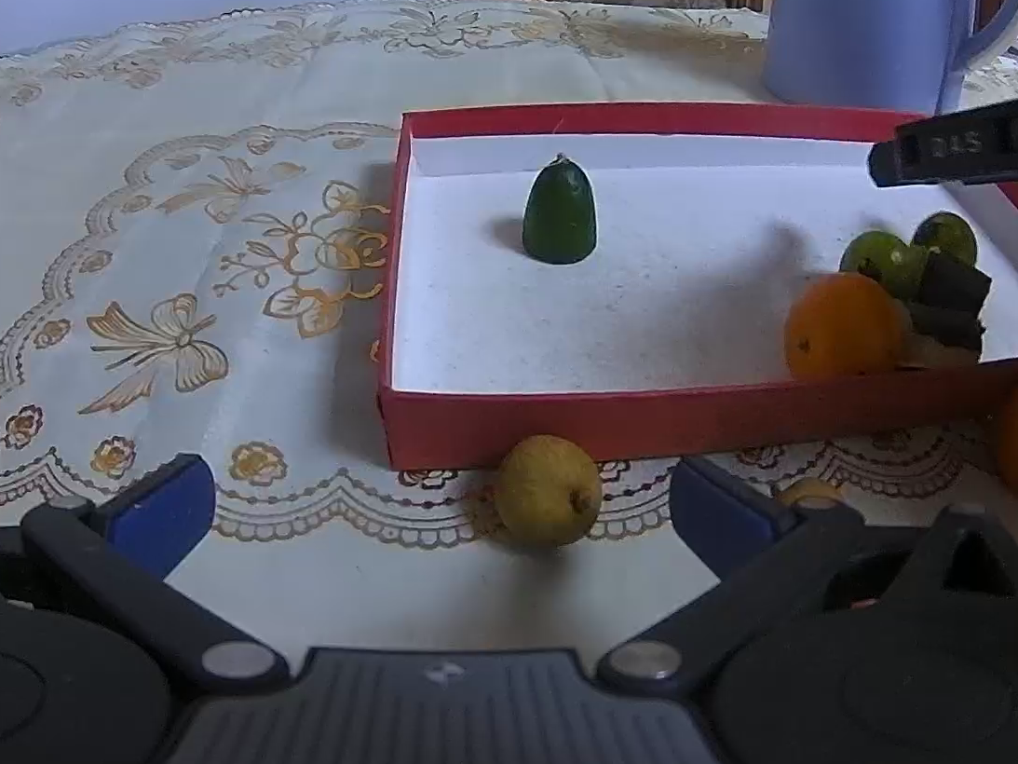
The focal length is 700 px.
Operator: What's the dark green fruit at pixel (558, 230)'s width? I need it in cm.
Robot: 2.8 centimeters
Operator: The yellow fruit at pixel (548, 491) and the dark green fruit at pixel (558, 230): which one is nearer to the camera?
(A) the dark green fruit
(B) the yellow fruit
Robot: (B)
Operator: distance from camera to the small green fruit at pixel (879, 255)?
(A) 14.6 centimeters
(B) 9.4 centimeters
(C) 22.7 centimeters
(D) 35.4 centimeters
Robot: (C)
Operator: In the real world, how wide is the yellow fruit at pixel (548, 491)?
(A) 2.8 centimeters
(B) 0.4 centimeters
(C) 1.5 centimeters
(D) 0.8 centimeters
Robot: (A)
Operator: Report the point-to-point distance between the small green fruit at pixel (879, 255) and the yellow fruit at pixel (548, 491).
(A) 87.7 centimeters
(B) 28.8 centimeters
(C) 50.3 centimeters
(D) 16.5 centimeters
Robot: (D)
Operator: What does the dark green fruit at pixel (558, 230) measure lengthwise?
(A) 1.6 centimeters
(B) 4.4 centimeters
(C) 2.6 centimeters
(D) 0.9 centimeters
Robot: (B)
